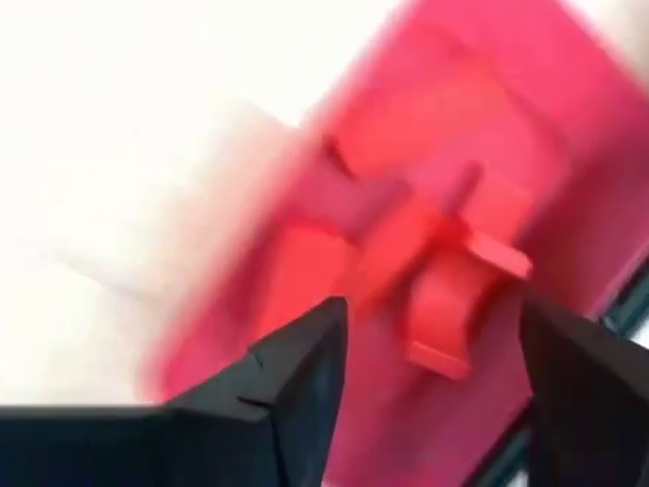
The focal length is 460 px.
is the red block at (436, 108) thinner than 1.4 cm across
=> no
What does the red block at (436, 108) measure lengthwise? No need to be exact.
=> around 8 cm
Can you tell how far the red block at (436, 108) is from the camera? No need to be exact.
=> The depth is 21 cm.
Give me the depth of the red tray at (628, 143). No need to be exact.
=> I'd estimate 18 cm.
